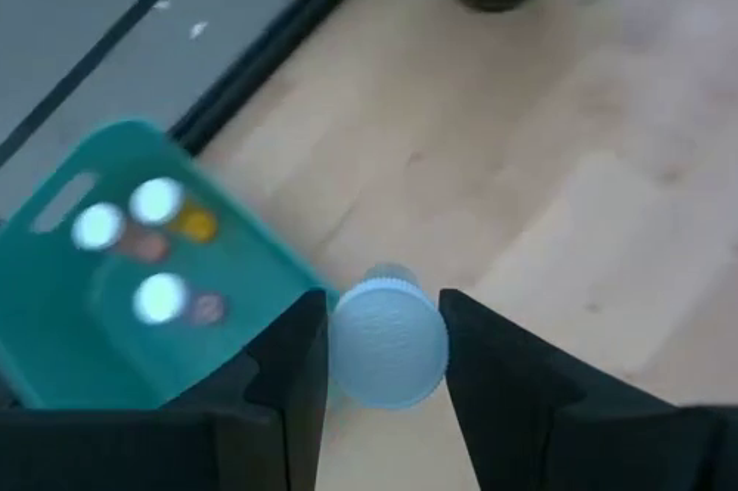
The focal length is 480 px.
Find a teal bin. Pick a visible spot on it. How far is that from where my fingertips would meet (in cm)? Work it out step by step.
Where the fingertips would meet: pixel (387, 313), depth ≈ 11.0 cm
Teal bin: pixel (43, 307), depth ≈ 29.1 cm
Ahead = object depth − fingertip depth = 29.1 − 11.0 = 18.1 cm
Right of the fingertips ≈ -19.4 cm
Down from the fingertips ≈ 2.9 cm
Total distance = √(ahead² + right² + down²) = √(18.1² + (-19.4)² + 2.9²) = 26.7 cm
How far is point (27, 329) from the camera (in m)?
0.272
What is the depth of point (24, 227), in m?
0.276
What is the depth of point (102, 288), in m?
0.329
